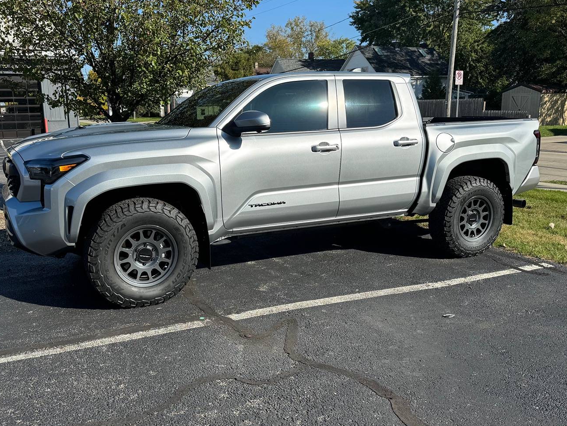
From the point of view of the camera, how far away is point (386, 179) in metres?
5.56

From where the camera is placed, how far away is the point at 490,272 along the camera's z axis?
571 cm

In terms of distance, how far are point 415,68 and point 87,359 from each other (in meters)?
48.2

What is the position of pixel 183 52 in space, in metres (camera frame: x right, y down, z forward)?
(-1.33, -2.13, 7.51)

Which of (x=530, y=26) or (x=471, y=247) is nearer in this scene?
(x=471, y=247)

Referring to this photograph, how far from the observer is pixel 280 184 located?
5.00 meters

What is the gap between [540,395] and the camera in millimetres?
3328

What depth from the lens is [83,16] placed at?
22.3 ft

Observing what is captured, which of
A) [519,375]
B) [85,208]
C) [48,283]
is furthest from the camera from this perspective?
[48,283]

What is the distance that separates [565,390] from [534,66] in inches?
1741

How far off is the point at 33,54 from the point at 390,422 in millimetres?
6917

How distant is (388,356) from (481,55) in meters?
52.0

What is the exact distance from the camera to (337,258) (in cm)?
615

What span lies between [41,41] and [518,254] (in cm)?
637

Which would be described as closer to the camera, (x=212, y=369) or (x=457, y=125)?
(x=212, y=369)

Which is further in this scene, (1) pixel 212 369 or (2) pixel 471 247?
(2) pixel 471 247

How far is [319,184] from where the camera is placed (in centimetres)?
520

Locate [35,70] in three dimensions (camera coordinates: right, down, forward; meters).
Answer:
(-3.37, -1.93, 7.58)

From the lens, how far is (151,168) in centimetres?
448

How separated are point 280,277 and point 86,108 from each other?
4224mm

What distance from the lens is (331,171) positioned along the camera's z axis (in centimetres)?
521

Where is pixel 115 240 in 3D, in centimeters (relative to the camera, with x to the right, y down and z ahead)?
(-131, 21, 441)

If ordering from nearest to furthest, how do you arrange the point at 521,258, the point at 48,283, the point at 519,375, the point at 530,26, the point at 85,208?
the point at 519,375, the point at 85,208, the point at 48,283, the point at 521,258, the point at 530,26
